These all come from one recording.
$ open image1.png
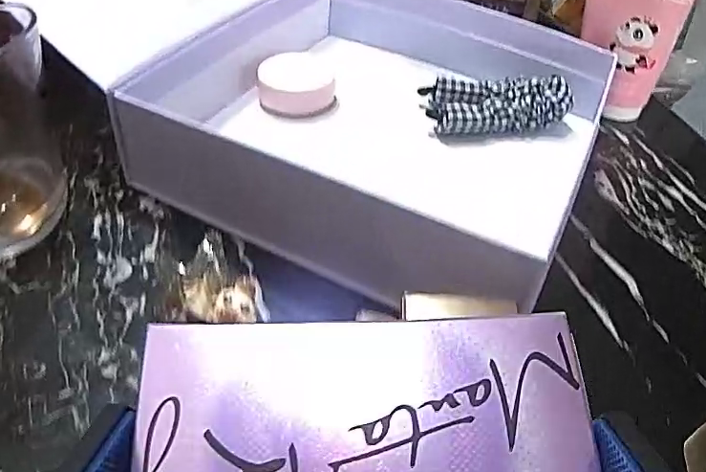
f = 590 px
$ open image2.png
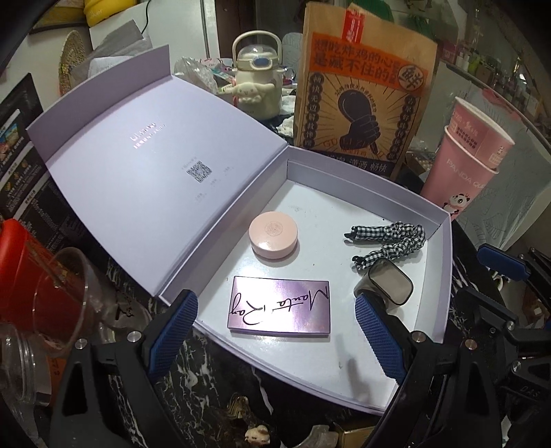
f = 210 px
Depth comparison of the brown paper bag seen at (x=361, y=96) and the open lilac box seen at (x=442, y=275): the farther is the brown paper bag.
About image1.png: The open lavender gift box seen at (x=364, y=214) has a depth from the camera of 238 millimeters.
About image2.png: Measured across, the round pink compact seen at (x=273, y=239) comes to 49 millimeters.
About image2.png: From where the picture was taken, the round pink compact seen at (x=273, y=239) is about 210 millimeters away.
